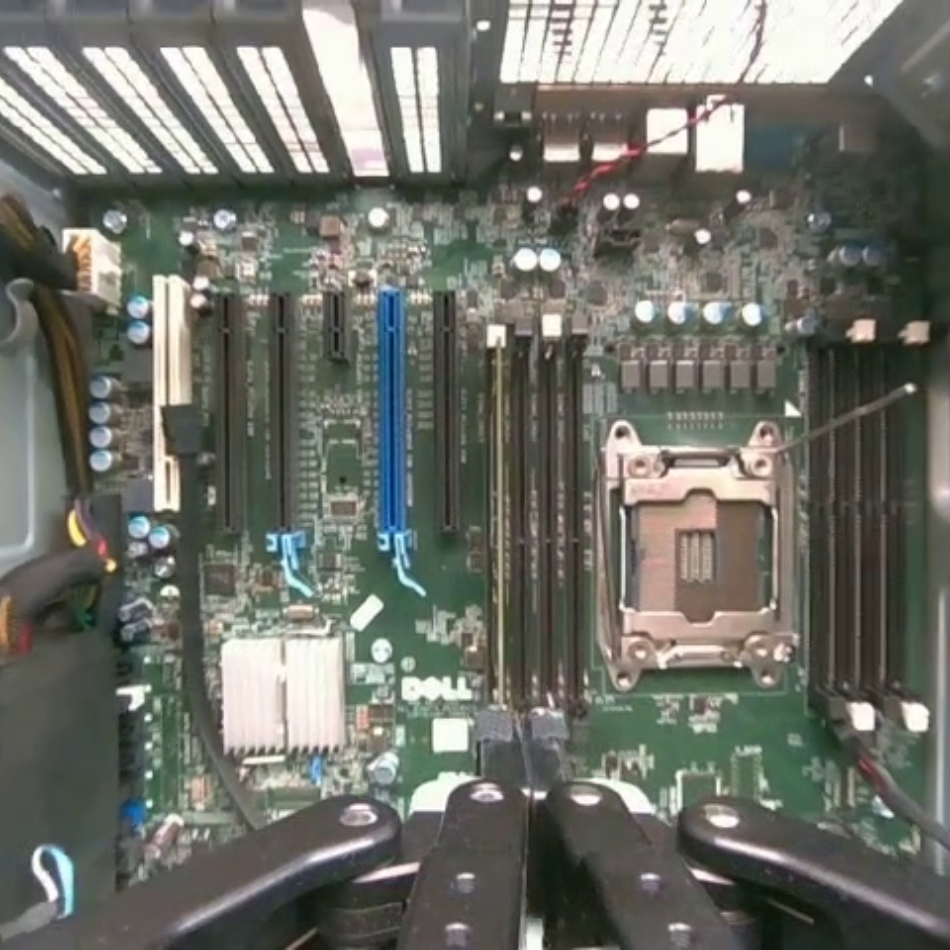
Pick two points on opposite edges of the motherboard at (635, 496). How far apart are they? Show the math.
Actual size ~ 30.2 cm
Edge pixels: (131, 513), (923, 487)
Size in pixels = sqrt((923 - 131)**2 + (513 - 487)**2) = 792 px
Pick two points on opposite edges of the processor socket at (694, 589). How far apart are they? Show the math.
Actual size ~ 8.5 cm
Edge pixels: (693, 445), (696, 668)
Size in pixels = sqrt((696 - 693)**2 + (668 - 445)**2) = 223 px
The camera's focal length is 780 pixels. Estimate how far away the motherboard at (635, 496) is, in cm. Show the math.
Distance = focal length * actual size / size in pixels = 780 * 30.2 / 792 = 29.7 cm
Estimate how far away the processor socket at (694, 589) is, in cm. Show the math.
Distance = focal length * actual size / size in pixels = 780 * 8.5 / 223 = 29.7 cm
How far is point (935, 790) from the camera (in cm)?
29.7
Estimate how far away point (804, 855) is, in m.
0.090
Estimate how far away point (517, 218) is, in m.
0.297
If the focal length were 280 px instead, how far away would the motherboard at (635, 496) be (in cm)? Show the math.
Distance = focal length * actual size / size in pixels = 280 * 30.2 / 792 = 10.7 cm
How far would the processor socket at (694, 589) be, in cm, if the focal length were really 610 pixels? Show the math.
Distance = focal length * actual size / size in pixels = 610 * 8.5 / 223 = 23.3 cm
